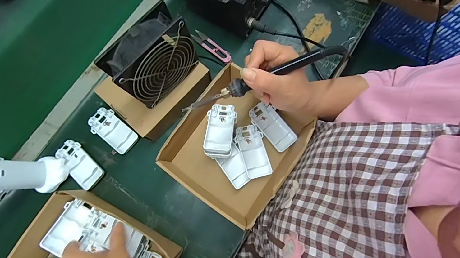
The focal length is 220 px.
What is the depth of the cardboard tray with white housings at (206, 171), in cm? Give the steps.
Edges: (313, 118), (236, 225)
True span across the line of sight ~ 22.9 cm
Span in the image = sqrt((313 - 236)**2 + (225 - 118)**2) = 132 px
Distance from the camera = focal length * true span / span in the image = 220 * 22.9 / 132 = 38.2 cm
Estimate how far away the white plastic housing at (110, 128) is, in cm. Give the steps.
Edges: (94, 114), (130, 148)
True span across the line of sight ~ 9.5 cm
Span in the image = sqrt((130 - 94)**2 + (148 - 114)**2) = 50 px
Distance from the camera = focal length * true span / span in the image = 220 * 9.5 / 50 = 41.8 cm
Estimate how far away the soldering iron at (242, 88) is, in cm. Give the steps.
Edges: (181, 109), (344, 46)
True span across the line of sight ~ 21.9 cm
Span in the image = sqrt((344 - 181)**2 + (109 - 46)**2) = 175 px
Distance from the camera = focal length * true span / span in the image = 220 * 21.9 / 175 = 27.5 cm
